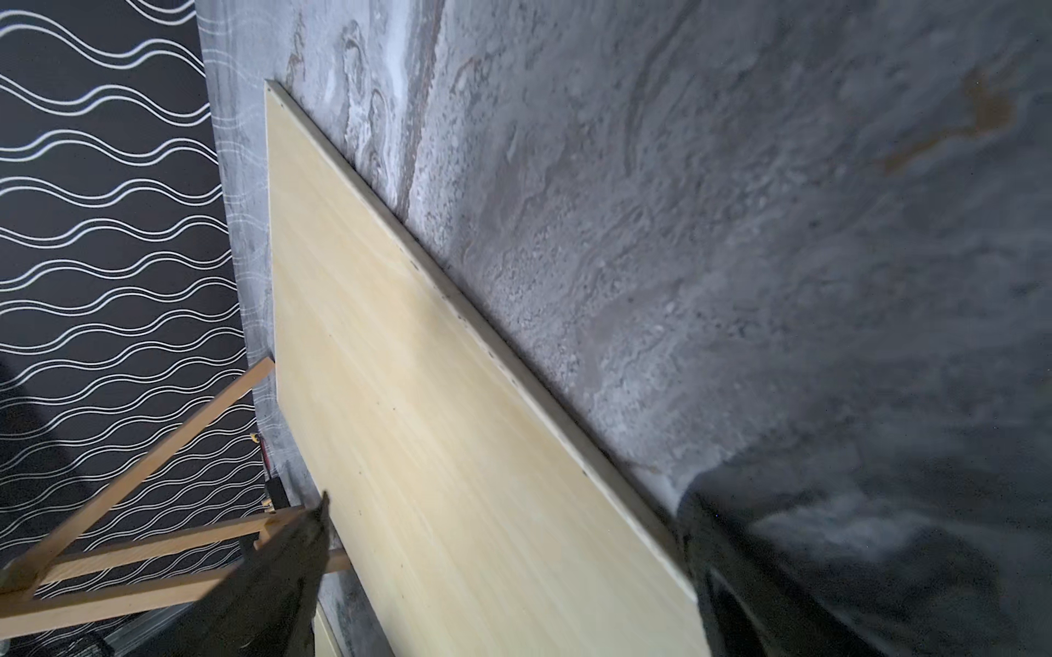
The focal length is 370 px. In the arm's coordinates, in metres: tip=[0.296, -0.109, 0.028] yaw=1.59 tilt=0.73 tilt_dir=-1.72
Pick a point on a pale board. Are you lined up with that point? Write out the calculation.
Pale board: pixel (509, 551)
Spot straight below the gripper: (569, 472)
Offset right in the picture ≈ -0.024 m
Offset up in the picture ≈ -0.049 m
Picture right, in the arm's axes = (cos(yaw), sin(yaw)) = (cos(1.59), sin(1.59)) = (-0.019, 1.000)
Picture up, in the arm's axes = (-sin(yaw), cos(yaw)) = (-1.000, -0.019)
Move = offset right × picture right + offset up × picture up = -0.024 × (-0.019, 1.000) + (-0.049) × (-1.000, -0.019) = (0.049, -0.023) m
Goal = tip + move = (0.296, -0.109) + (0.049, -0.023) = (0.345, -0.132) m
Distance to move = √(0.049² + (-0.023)²) = 0.054 m
Lined up (within 0.02 m)? 0.054 ≥ 0.02, so no
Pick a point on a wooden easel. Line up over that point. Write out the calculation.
Wooden easel: pixel (89, 607)
Spot straight below the gripper: (569, 472)
Offset right in the picture ≈ -0.307 m
Offset up in the picture ≈ -0.200 m
Picture right, in the arm's axes = (cos(yaw), sin(yaw)) = (cos(1.59), sin(1.59)) = (-0.019, 1.000)
Picture up, in the arm's axes = (-sin(yaw), cos(yaw)) = (-1.000, -0.019)
Move = offset right × picture right + offset up × picture up = -0.307 × (-0.019, 1.000) + (-0.200) × (-1.000, -0.019) = (0.206, -0.303) m
Goal = tip + move = (0.296, -0.109) + (0.206, -0.303) = (0.502, -0.412) m
Distance to move = √(0.206² + (-0.303)²) = 0.366 m
Lined up to begin with (within 0.02 m)? 0.366 ≥ 0.02, so no
